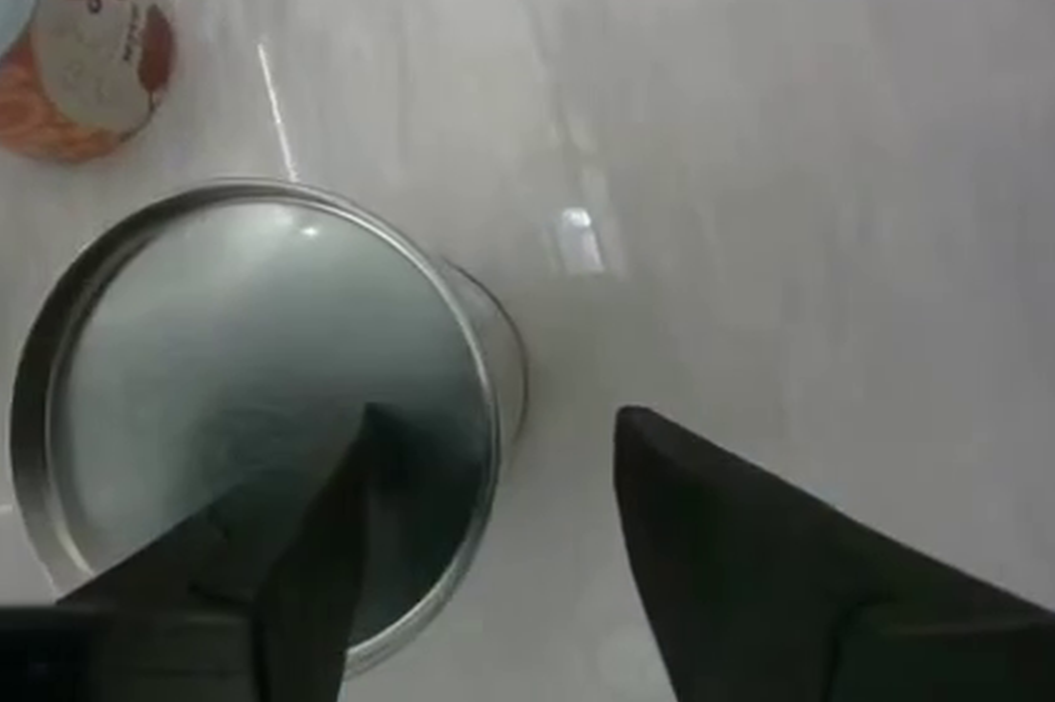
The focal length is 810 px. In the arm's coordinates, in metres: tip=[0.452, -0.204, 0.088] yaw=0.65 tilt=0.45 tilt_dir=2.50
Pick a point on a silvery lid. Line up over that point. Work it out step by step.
Silvery lid: pixel (248, 383)
Going straight down, the gripper lands at: (494, 441)
Offset right in the picture: about -0.032 m
Offset up in the picture: about 0.008 m
Picture right, in the arm's axes = (cos(yaw), sin(yaw)) = (cos(0.65), sin(0.65)) = (0.796, 0.605)
Picture up, in the arm's axes = (-sin(yaw), cos(yaw)) = (-0.605, 0.796)
Move = offset right * picture right + offset up * picture up = -0.032 * (0.796, 0.605) + 0.008 * (-0.605, 0.796) = (-0.030, -0.013) m
Goal = tip + move = (0.452, -0.204) + (-0.030, -0.013) = (0.422, -0.217) m
Distance to move = sqrt((-0.030)^2 + (-0.013)^2) = 0.033 m
Lined up to begin with (within 0.02 m)? 0.033 >= 0.02, so no
